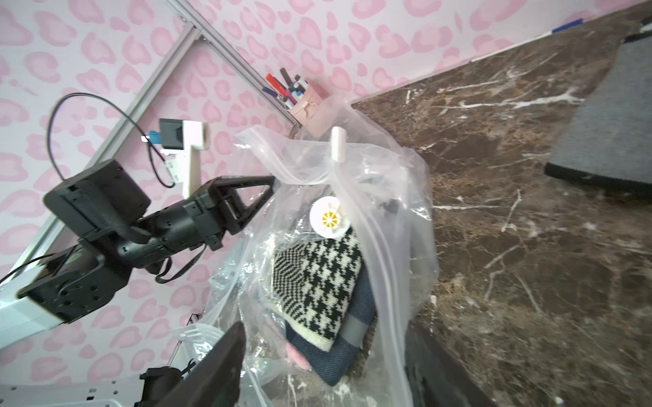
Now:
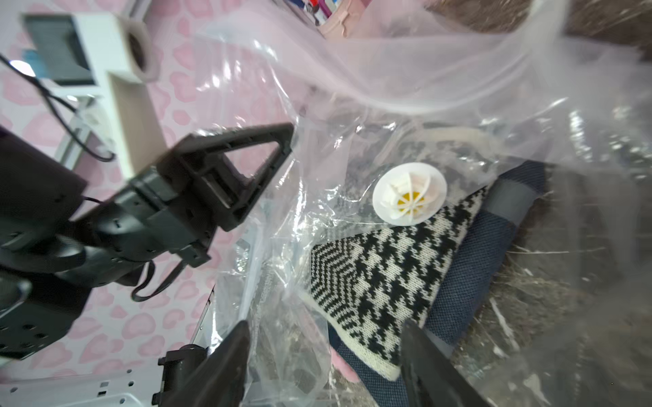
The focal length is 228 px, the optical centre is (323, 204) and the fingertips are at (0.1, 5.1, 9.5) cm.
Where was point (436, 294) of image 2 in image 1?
[352, 287]
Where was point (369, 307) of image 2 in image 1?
[310, 300]
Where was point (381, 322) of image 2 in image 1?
[318, 308]
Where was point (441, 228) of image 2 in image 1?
[352, 243]
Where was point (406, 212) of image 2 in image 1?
[327, 225]
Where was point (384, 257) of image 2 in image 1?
[321, 265]
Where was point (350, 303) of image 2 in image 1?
[299, 299]
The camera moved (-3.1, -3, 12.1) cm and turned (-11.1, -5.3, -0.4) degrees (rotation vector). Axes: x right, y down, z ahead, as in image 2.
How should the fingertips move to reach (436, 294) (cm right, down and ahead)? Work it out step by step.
In image 1: (352, 287)
Lens distortion: small
Without the rotation = (352, 287) rotated by (11.1, 5.3, 0.4) degrees = (371, 241)
Shift in x = 371 − 436 = -65 px
Pixels from centre = 371 − 323 = 48 px
Depth = (focal length × move right − pixels from centre × move ahead) ÷ shift = (228 × (-3.1) − 48 × 12.1) ÷ (-65) = (-706.8 − 580.8) ÷ (-65) = -1287.6 ÷ (-65) = 19.8 cm
Right of the camera ≈ 9.8 cm
Down from the camera ≈ 7.3 cm
From the fingertips = (right, down, depth) − fingertips = (9.8, 7.3, 19.8) − (0.1, 5.1, 9.5) = (9.7, 2.2, 10.3) cm
Between the fingers? no
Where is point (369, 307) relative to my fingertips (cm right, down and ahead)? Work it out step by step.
In image 1: (310, 300)
Lens distortion: small
Without the rotation = (310, 300) rotated by (11.1, 5.3, 0.4) degrees = (331, 251)
Shift in y = 251 − 307 = -56 px
Pixels from centre = 251 − 204 = 47 px
Depth = (focal length × move down − pixels from centre × move ahead) ÷ shift = (228 × (-3) − 47 × 12.1) ÷ (-56) = (-684 − 568.7) ÷ (-56) = -1252.7 ÷ (-56) = 22.4 cm
Right of the camera ≈ 4.5 cm
Down from the camera ≈ 9.4 cm
From the fingertips = (right, down, depth) − fingertips = (4.5, 9.4, 22.4) − (0.1, 5.1, 9.5) = (4.4, 4.3, 12.9) cm
Between the fingers? no
